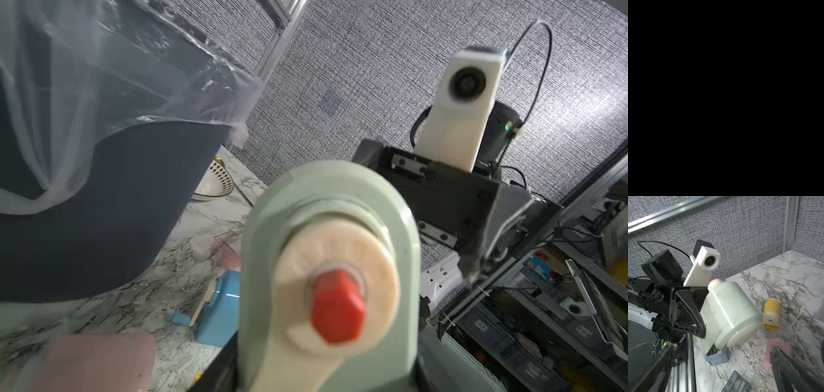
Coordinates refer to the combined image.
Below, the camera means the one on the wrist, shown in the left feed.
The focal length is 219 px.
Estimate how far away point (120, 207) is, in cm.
18.3
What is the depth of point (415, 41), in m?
0.656
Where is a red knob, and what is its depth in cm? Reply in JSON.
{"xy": [336, 316], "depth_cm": 5.3}
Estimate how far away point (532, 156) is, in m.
0.615
